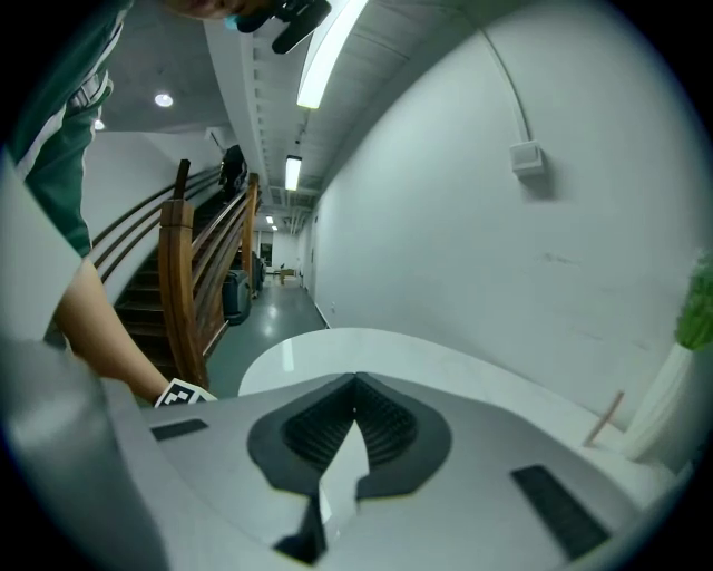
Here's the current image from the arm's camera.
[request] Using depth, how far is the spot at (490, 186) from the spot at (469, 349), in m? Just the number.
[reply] 0.535
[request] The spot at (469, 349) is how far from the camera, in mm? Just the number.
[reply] 486
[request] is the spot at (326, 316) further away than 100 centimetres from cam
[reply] yes
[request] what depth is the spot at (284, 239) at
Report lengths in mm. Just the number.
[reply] 4030
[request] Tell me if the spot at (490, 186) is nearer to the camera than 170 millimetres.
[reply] no
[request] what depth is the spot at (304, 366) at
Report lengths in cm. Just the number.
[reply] 36.9
